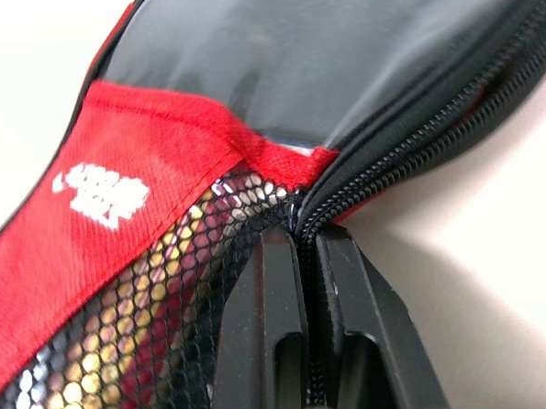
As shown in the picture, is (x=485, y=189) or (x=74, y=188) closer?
(x=485, y=189)

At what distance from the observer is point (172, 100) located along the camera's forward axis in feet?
0.412

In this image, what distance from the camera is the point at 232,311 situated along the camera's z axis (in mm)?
64

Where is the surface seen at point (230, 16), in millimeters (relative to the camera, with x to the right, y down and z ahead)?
(-16, -70, 133)

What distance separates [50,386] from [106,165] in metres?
0.070

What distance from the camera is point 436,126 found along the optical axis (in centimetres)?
7.8

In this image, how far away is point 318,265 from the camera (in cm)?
7.7

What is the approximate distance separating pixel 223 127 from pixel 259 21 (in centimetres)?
4.4

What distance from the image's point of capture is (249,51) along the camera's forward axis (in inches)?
4.90

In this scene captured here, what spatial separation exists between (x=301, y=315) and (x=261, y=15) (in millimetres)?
106

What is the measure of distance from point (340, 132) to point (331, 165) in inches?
0.45

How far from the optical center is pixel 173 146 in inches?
4.53

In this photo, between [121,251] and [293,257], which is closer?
[293,257]

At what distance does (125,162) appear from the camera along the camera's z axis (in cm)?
12.0

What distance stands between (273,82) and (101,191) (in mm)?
67

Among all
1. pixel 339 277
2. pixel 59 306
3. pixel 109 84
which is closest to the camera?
pixel 339 277

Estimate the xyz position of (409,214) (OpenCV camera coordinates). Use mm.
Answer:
(37, 3, 99)

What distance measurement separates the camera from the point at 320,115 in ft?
0.331

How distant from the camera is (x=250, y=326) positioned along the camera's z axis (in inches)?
2.42

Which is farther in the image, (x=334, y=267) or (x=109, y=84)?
(x=109, y=84)

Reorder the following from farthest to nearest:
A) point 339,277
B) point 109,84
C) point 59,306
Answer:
point 109,84
point 59,306
point 339,277

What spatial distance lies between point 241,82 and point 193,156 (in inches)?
1.27

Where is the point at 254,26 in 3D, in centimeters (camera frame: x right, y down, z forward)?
(-0.6, -6.3, 12.6)
